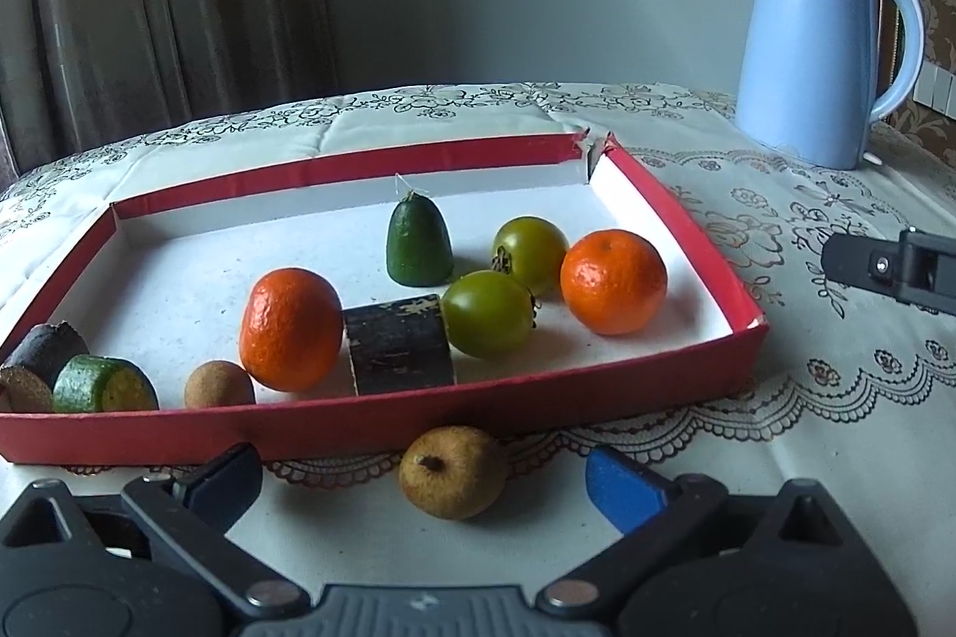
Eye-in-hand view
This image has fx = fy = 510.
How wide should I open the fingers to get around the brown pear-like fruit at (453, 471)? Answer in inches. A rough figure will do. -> 1 in wide.
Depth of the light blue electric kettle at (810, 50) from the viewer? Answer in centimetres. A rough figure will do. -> Looks like 31 cm.
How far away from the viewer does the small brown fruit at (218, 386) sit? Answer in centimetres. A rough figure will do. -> The depth is 16 cm.
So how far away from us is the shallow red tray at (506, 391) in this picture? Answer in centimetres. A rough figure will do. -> Roughly 14 cm.
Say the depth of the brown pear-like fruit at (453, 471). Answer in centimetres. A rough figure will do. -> It's about 13 cm away.
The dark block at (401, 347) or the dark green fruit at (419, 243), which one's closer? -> The dark block is nearer.
